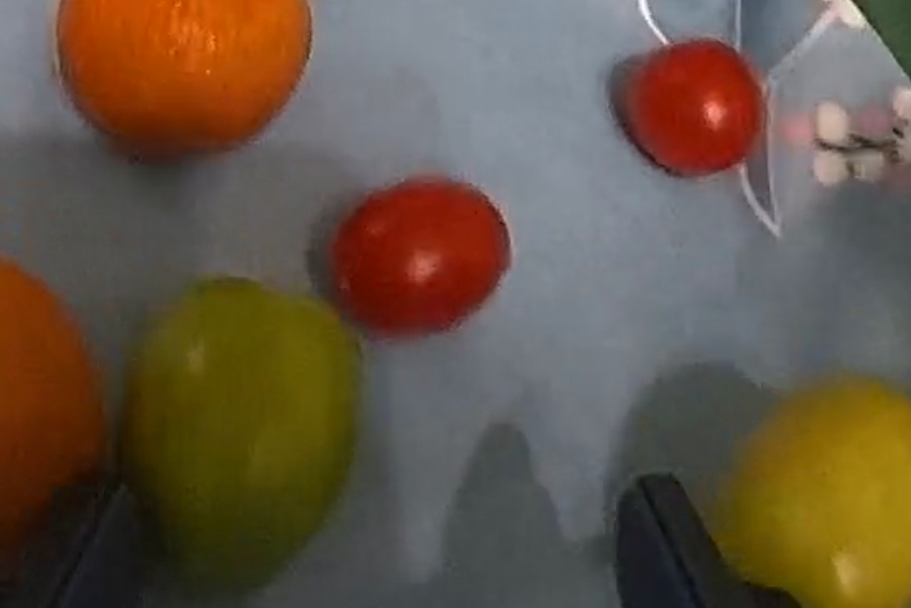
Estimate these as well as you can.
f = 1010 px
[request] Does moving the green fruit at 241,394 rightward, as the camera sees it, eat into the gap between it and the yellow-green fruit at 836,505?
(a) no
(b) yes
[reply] b
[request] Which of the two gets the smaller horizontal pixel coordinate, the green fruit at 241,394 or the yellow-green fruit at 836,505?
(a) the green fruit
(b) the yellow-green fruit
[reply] a
